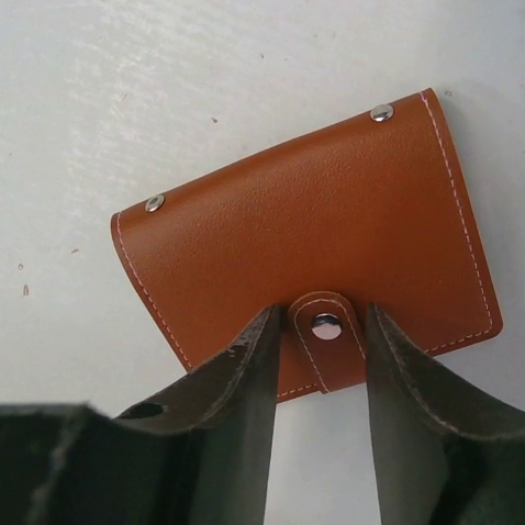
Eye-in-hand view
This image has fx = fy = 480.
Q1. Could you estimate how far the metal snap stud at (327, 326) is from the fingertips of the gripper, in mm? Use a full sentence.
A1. The metal snap stud at (327, 326) sits 6 mm from the gripper's fingertips.

